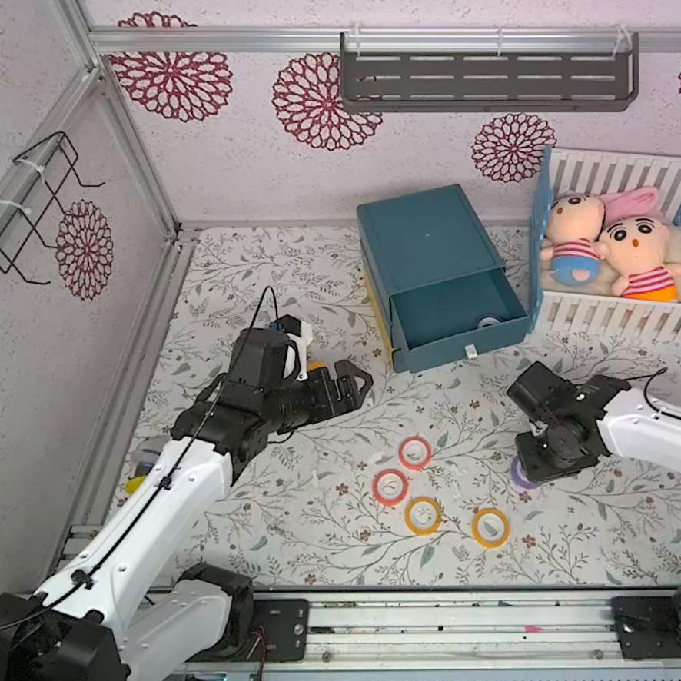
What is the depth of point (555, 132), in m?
1.13
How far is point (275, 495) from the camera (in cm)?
87.3
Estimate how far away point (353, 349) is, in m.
1.04
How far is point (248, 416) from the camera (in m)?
0.60
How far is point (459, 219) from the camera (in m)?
0.94
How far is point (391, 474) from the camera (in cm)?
88.8
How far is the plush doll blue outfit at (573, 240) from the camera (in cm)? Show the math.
Real span ≈ 17.1 cm
Endpoints: (569, 285), (577, 194)
Apparent span = √((577 - 569)² + (285 - 194)²) = 91 px
Focal length ≈ 570 px
Depth = focal length × real span / apparent span = 570 × 17.1 / 91 = 107.1 cm
